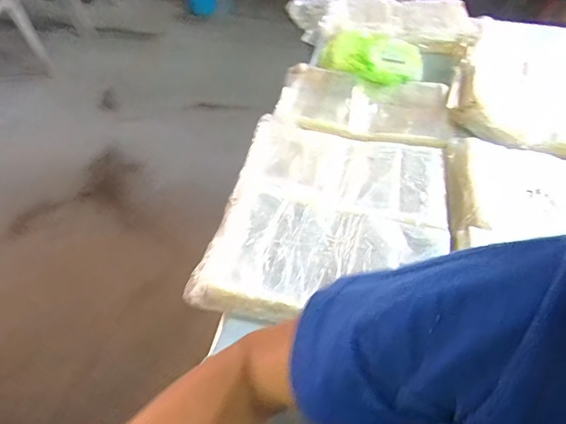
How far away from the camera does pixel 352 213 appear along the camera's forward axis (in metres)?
0.806

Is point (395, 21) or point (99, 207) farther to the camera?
point (99, 207)

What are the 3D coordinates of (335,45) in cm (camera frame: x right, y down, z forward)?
(15.2, -48.0, 129.0)

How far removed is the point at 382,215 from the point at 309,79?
43.8 centimetres

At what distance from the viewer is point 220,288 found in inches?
26.60

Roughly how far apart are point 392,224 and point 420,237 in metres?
0.053

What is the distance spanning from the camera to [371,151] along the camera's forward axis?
36.12 inches

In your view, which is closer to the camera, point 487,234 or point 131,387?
point 487,234

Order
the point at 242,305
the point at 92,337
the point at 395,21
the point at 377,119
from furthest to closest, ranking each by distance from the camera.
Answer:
the point at 92,337
the point at 395,21
the point at 377,119
the point at 242,305

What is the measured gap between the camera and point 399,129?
986 mm

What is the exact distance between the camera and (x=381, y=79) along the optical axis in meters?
1.119

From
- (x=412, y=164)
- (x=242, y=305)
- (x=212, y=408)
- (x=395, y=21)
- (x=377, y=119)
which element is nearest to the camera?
(x=212, y=408)

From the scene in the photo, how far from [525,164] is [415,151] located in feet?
0.695

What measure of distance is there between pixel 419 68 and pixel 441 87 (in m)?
0.123

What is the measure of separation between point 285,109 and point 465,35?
670mm

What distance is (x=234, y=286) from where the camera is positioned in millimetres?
680

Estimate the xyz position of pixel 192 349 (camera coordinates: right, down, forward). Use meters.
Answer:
(-0.395, 0.600, 1.954)

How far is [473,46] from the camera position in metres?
1.295

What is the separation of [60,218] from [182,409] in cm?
191.1

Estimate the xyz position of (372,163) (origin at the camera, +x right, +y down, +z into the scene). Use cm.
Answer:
(17.9, -9.7, 90.2)

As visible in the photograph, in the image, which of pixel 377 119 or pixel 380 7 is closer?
pixel 377 119

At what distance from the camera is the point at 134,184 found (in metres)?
2.185

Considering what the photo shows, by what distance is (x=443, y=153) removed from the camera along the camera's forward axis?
3.020 ft
